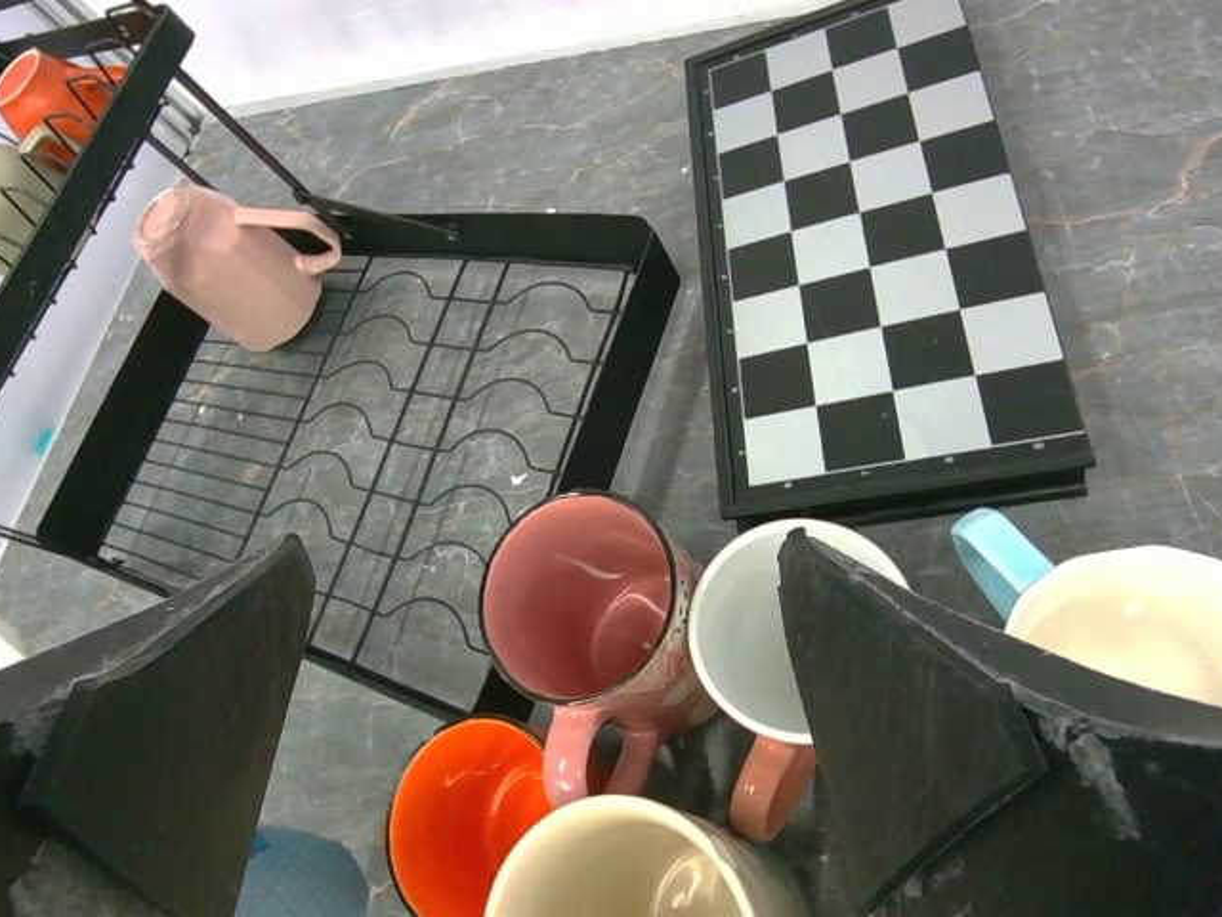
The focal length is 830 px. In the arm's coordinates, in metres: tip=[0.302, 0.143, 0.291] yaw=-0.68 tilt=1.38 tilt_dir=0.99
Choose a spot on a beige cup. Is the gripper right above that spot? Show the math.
Beige cup: pixel (619, 858)
Spot straight below the gripper: (765, 713)
Gap right in the image: about -0.065 m
Gap up in the image: about -0.046 m
Image right, in the arm's axes = (cos(yaw), sin(yaw)) = (cos(-0.68), sin(-0.68)) = (0.778, -0.629)
Image up, in the arm's axes = (-sin(yaw), cos(yaw)) = (0.629, 0.778)
Move = gap right * image right + gap up * image up = -0.065 * (0.778, -0.629) + (-0.046) * (0.629, 0.778) = (-0.080, 0.005) m
Goal = tip + move = (0.302, 0.143) + (-0.080, 0.005) = (0.222, 0.148) m
Distance to move = sqrt((-0.080)^2 + 0.005^2) = 0.080 m
Lined up (within 0.02 m)? 0.080 >= 0.02, so no
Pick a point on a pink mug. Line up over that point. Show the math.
Pink mug: pixel (592, 577)
Spot straight below the gripper: (765, 713)
Gap right in the image: about -0.087 m
Gap up in the image: about 0.079 m
Image right, in the arm's axes = (cos(yaw), sin(yaw)) = (cos(-0.68), sin(-0.68)) = (0.778, -0.629)
Image up, in the arm's axes = (-sin(yaw), cos(yaw)) = (0.629, 0.778)
Move = gap right * image right + gap up * image up = -0.087 * (0.778, -0.629) + 0.079 * (0.629, 0.778) = (-0.018, 0.116) m
Goal = tip + move = (0.302, 0.143) + (-0.018, 0.116) = (0.284, 0.259) m
Distance to move = sqrt((-0.018)^2 + 0.116^2) = 0.117 m
Lined up to begin with (within 0.02 m)? 0.117 >= 0.02, so no
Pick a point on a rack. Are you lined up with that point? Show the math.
Rack: pixel (379, 438)
Spot straight below the gripper: (765, 713)
Gap right in the image: about -0.245 m
Gap up in the image: about 0.203 m
Image right, in the arm's axes = (cos(yaw), sin(yaw)) = (cos(-0.68), sin(-0.68)) = (0.778, -0.629)
Image up, in the arm's axes = (-sin(yaw), cos(yaw)) = (0.629, 0.778)
Move = gap right * image right + gap up * image up = -0.245 * (0.778, -0.629) + 0.203 * (0.629, 0.778) = (-0.063, 0.312) m
Goal = tip + move = (0.302, 0.143) + (-0.063, 0.312) = (0.239, 0.455) m
Distance to move = sqrt((-0.063)^2 + 0.312^2) = 0.318 m
Lined up (within 0.02 m)? 0.318 >= 0.02, so no
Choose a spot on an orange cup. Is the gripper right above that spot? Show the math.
Orange cup: pixel (58, 90)
Spot straight below the gripper: (765, 713)
Gap right in the image: about -0.307 m
Gap up in the image: about 0.320 m
Image right, in the arm's axes = (cos(yaw), sin(yaw)) = (cos(-0.68), sin(-0.68)) = (0.778, -0.629)
Image up, in the arm's axes = (-sin(yaw), cos(yaw)) = (0.629, 0.778)
Move = gap right * image right + gap up * image up = -0.307 * (0.778, -0.629) + 0.320 * (0.629, 0.778) = (-0.038, 0.442) m
Goal = tip + move = (0.302, 0.143) + (-0.038, 0.442) = (0.264, 0.585) m
Distance to move = sqrt((-0.038)^2 + 0.442^2) = 0.444 m
Lined up (within 0.02 m)? 0.444 >= 0.02, so no
